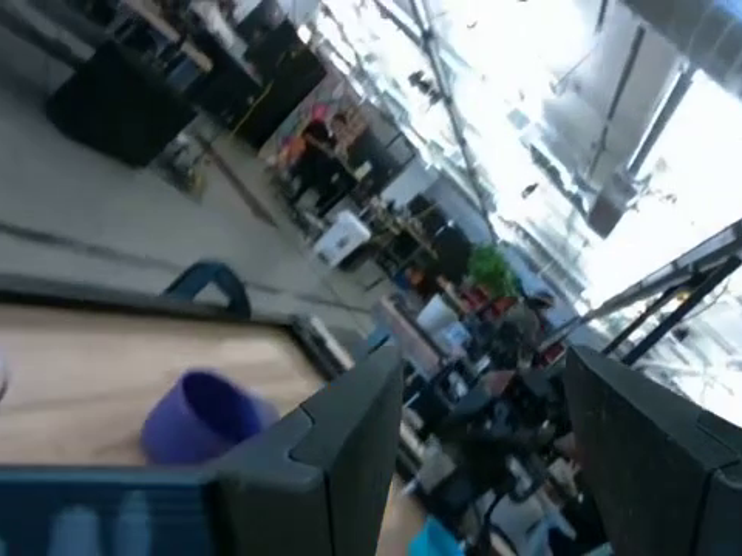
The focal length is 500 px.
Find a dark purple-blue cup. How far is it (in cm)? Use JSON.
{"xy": [186, 433], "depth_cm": 36.1}
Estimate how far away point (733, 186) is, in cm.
327.4
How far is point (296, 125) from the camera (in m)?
5.477
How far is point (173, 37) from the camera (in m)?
3.280
